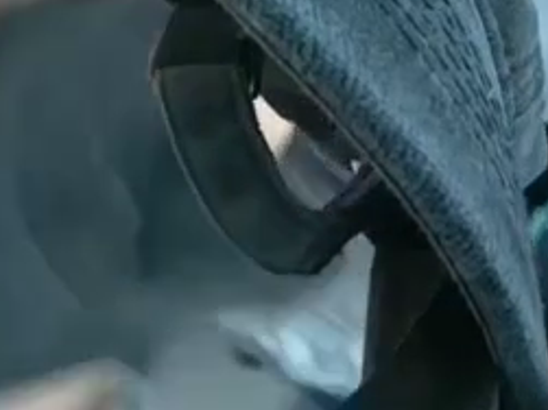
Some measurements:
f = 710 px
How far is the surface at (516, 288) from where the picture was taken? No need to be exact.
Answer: Along the camera's viewing axis, the surface at (516, 288) is 7cm out.
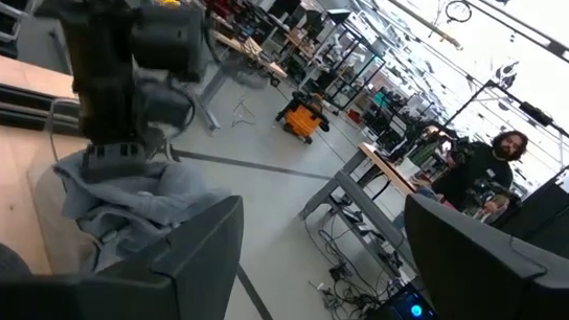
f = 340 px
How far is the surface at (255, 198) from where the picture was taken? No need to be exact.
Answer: Along the camera's viewing axis, the surface at (255, 198) is 267cm out.
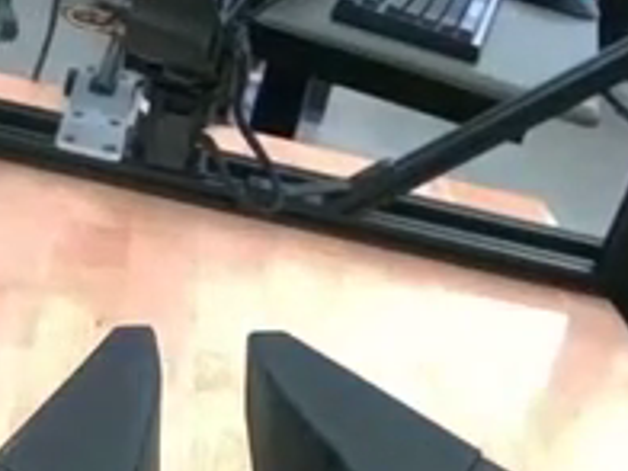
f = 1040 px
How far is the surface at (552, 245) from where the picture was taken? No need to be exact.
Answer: Along the camera's viewing axis, the surface at (552, 245) is 89cm out.
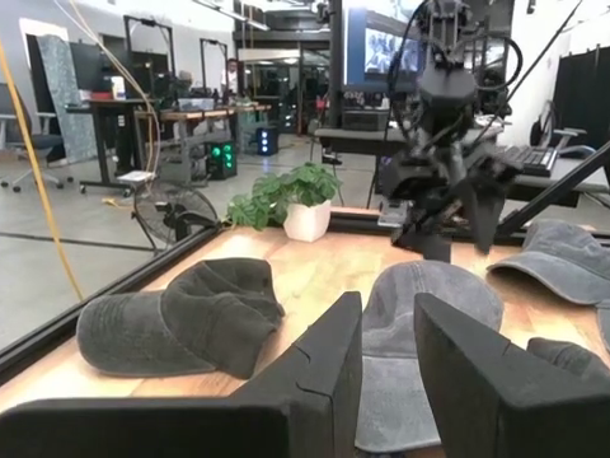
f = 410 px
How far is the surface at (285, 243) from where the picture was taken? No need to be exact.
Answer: Along the camera's viewing axis, the surface at (285, 243) is 72cm out.
